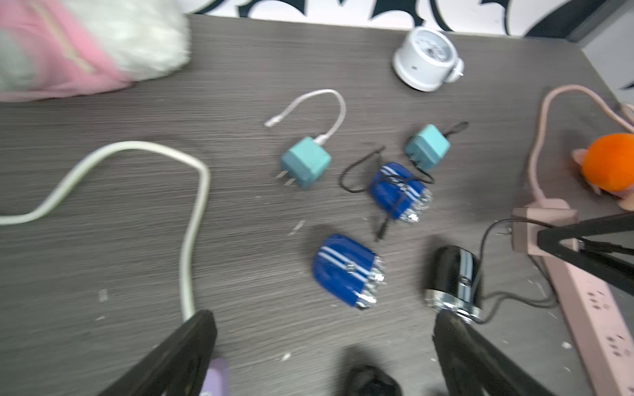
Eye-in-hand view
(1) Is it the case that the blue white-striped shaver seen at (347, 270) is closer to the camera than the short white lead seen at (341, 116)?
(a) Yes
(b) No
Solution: (a)
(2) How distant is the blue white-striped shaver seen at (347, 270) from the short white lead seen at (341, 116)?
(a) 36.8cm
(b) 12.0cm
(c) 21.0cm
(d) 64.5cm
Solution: (c)
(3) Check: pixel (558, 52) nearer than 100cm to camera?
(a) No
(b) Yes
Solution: (b)
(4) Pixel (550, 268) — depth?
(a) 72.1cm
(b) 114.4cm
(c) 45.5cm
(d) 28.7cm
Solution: (d)
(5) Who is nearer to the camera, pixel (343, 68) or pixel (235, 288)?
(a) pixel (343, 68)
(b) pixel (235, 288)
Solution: (b)
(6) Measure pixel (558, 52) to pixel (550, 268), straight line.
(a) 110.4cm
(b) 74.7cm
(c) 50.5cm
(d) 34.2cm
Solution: (c)
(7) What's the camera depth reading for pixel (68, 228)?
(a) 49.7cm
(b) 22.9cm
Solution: (b)
